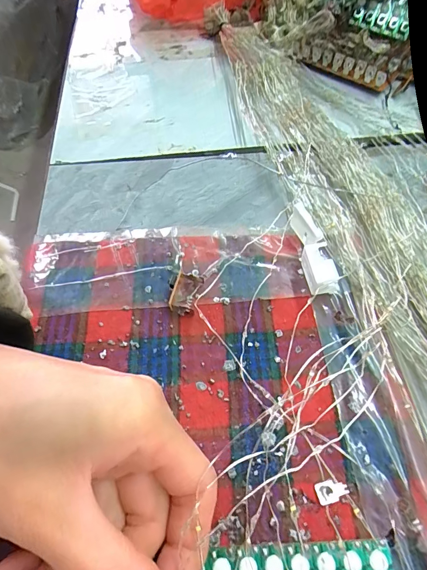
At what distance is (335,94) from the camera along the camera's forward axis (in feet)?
0.90

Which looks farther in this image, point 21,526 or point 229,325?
point 229,325

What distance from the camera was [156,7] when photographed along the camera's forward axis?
1.072 feet

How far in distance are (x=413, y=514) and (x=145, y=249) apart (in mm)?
180

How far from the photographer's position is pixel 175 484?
0.400 feet

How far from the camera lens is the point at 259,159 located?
24.9 centimetres

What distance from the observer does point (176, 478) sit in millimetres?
121

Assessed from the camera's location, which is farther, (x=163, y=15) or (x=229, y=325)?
(x=163, y=15)

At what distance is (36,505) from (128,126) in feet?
0.81

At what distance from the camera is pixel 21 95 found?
133.3 centimetres

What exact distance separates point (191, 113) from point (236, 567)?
277mm

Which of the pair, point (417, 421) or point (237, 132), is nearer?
point (417, 421)

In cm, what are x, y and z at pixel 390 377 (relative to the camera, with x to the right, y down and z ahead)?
(8.6, 4.5, 17.1)

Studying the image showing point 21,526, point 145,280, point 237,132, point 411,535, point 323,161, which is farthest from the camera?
point 237,132

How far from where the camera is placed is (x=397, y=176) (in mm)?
241

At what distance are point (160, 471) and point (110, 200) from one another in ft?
0.56

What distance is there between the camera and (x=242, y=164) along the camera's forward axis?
0.813ft

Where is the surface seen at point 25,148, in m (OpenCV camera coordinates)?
(-0.736, -0.536, 1.374)

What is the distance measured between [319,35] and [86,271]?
26.1 cm

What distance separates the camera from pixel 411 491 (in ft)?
0.49

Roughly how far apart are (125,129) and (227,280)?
0.15m

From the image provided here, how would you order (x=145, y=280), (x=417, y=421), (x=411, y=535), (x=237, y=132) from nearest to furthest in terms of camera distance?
(x=411, y=535) → (x=417, y=421) → (x=145, y=280) → (x=237, y=132)

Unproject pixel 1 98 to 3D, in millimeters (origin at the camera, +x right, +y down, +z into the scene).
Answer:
(-782, -687, 1291)
